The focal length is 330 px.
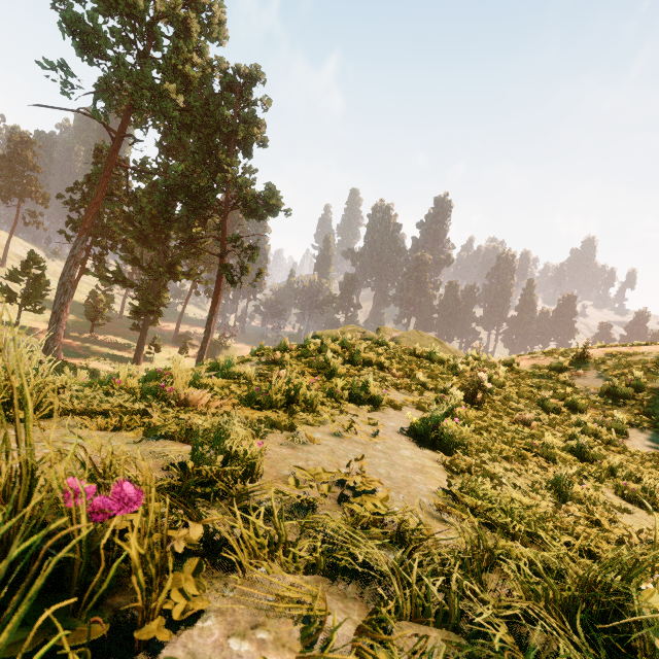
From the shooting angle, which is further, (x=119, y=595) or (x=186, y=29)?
(x=186, y=29)

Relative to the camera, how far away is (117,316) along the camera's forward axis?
230 feet

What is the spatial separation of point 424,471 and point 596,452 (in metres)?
4.79

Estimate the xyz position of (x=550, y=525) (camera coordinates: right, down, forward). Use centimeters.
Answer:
(129, 115, 193)

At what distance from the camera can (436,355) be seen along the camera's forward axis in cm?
1034

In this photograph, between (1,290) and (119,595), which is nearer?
(119,595)

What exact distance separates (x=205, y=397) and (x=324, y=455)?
149cm

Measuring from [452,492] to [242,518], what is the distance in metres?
1.74

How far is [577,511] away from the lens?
9.02 ft

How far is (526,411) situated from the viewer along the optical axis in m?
7.66

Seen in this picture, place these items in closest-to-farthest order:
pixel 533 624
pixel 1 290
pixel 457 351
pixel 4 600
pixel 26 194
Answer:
1. pixel 4 600
2. pixel 533 624
3. pixel 457 351
4. pixel 1 290
5. pixel 26 194

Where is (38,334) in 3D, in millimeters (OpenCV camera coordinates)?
(-33823, 539, 38312)

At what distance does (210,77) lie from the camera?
2995cm

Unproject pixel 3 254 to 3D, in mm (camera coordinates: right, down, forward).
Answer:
(-60055, -13757, 60719)

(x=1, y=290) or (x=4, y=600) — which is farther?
(x=1, y=290)

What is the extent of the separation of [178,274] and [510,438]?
127 feet

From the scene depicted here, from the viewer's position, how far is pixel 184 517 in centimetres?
106

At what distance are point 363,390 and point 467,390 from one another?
307 centimetres

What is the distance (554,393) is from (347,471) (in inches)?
413

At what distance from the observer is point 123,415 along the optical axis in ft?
7.30

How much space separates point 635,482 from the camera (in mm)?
5117

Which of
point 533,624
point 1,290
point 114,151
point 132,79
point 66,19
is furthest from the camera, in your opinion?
point 1,290

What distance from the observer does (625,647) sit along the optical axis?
3.72ft
